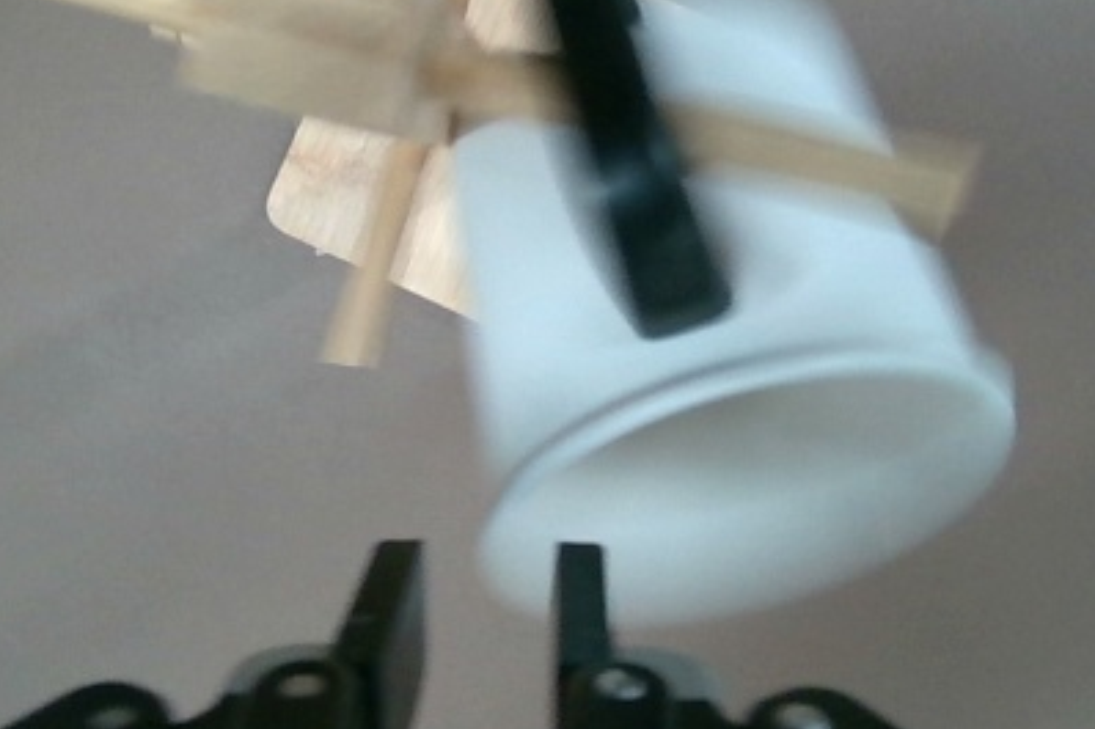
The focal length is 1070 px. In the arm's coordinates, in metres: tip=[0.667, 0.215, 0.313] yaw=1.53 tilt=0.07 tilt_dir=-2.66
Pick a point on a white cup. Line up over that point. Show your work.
White cup: pixel (755, 458)
Where the gripper would land: (507, 558)
Gap right in the picture ≈ 0.049 m
Gap up in the picture ≈ 0.015 m
Picture right, in the arm's axes = (cos(yaw), sin(yaw)) = (cos(1.53), sin(1.53)) = (0.041, 0.999)
Picture up, in the arm's axes = (-sin(yaw), cos(yaw)) = (-0.999, 0.041)
Move = gap right × picture right + gap up × picture up = 0.049 × (0.041, 0.999) + 0.015 × (-0.999, 0.041) = (-0.013, 0.050) m
Target = tip + move = (0.667, 0.215) + (-0.013, 0.050) = (0.654, 0.265) m
Distance to move = √((-0.013)² + 0.050²) = 0.052 m
Lined up before moving (within 0.02 m)? 0.052 ≥ 0.02, so no
